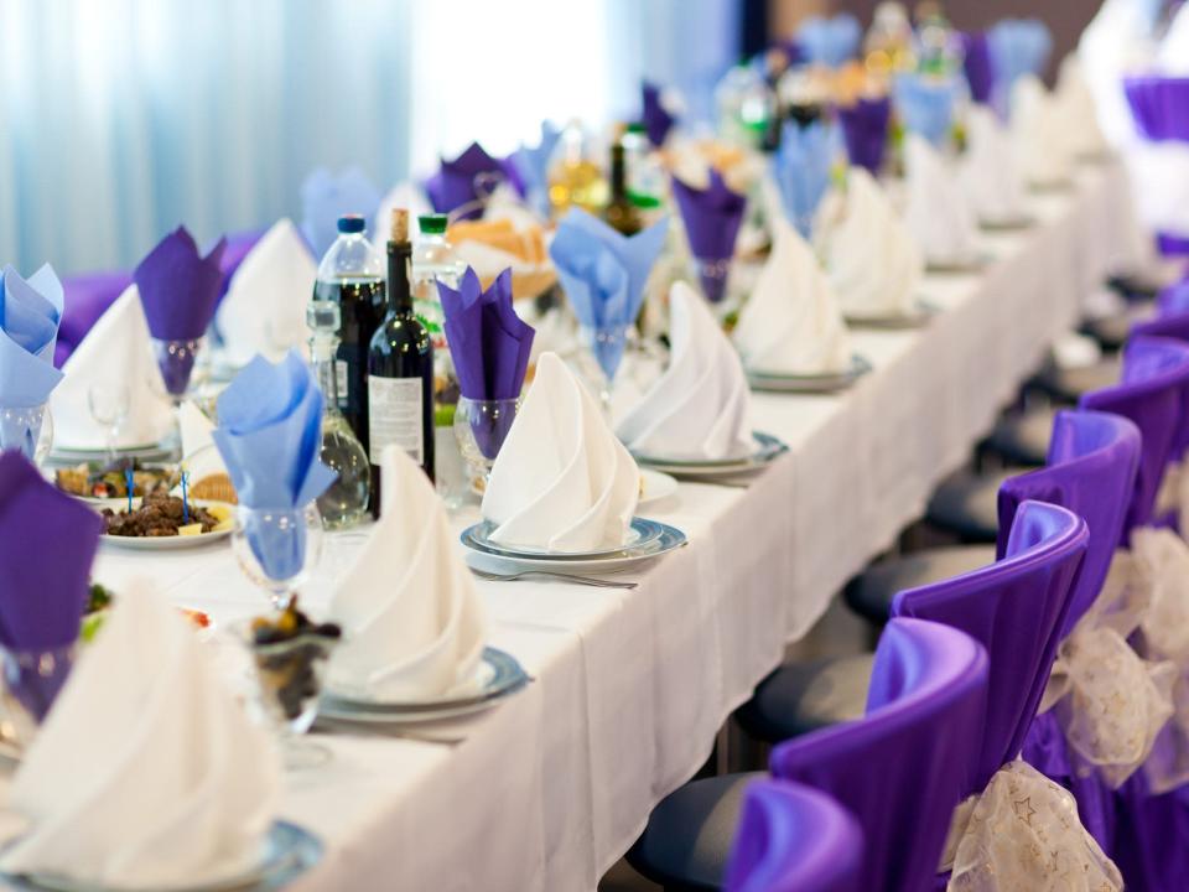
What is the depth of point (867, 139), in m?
4.582
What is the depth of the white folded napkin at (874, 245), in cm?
360.0
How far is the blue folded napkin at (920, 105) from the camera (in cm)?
521.9
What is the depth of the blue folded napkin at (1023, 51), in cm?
653.1
